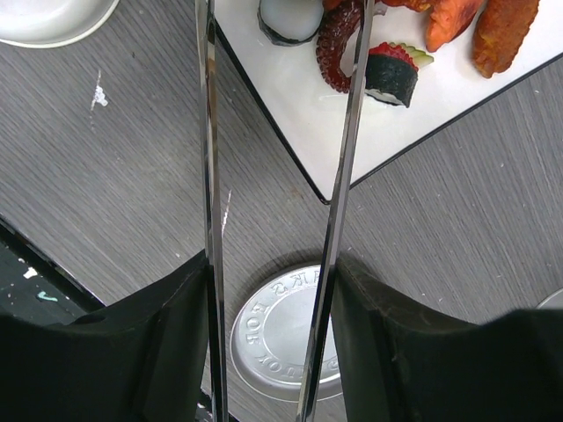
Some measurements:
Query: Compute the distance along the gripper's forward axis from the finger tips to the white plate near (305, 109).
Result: That'd be 99 millimeters.
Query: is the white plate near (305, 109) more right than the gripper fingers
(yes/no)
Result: Yes.
